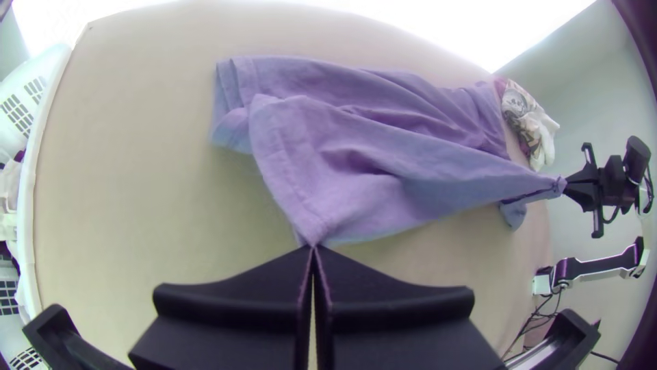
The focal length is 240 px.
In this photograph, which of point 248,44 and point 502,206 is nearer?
point 248,44

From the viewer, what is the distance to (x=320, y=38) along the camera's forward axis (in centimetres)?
29.9

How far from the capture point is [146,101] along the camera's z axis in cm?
19.4

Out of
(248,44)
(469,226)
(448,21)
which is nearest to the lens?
(248,44)

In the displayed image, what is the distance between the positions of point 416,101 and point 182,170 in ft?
0.96

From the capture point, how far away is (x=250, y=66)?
223 millimetres

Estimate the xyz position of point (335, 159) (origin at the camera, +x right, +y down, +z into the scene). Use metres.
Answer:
(0.021, -0.027, 0.210)

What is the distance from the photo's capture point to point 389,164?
22.6cm

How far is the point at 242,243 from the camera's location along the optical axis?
0.649 ft

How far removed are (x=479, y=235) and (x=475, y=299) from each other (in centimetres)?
10.7

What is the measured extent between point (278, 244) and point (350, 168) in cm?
9.6

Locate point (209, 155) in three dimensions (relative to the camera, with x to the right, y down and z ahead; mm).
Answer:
(-96, -33, 207)

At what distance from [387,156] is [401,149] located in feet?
0.07

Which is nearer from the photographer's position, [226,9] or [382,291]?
[382,291]

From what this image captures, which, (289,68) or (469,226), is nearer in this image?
(289,68)

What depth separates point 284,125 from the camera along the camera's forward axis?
0.19 m

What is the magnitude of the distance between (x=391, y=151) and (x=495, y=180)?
0.491 feet

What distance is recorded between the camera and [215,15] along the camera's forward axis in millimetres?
251

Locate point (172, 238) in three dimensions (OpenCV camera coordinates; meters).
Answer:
(-0.122, 0.043, 0.177)

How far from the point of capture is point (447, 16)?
1.810 ft

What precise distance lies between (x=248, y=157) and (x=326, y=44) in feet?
0.70

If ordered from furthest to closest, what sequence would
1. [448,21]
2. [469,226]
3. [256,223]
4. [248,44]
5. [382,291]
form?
[448,21] > [469,226] > [248,44] > [256,223] > [382,291]

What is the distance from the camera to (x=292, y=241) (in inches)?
8.38
